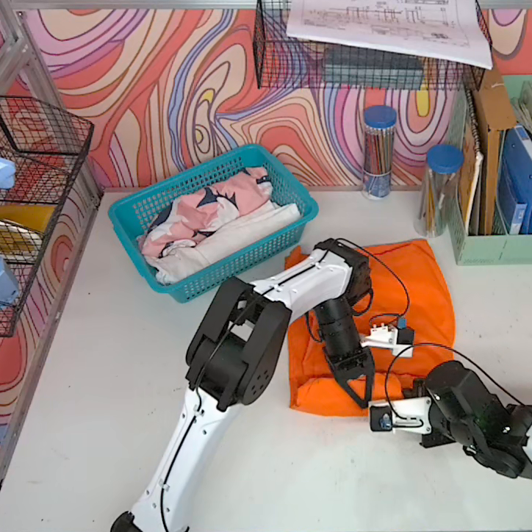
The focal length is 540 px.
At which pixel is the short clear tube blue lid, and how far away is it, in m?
(443, 217), 1.120 m
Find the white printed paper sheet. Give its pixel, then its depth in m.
(425, 20), 0.846 m
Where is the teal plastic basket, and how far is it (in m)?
(205, 227), 1.110 m
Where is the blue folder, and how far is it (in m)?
(526, 177), 0.975 m
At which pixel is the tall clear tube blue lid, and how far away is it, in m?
(378, 120), 1.093 m
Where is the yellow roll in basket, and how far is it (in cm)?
(12, 231), 71.5 cm
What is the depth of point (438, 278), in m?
1.034
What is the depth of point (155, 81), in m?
1.056
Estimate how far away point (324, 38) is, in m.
0.751
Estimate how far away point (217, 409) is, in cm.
62.3
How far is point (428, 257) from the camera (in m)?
1.065
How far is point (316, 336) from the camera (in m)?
0.860
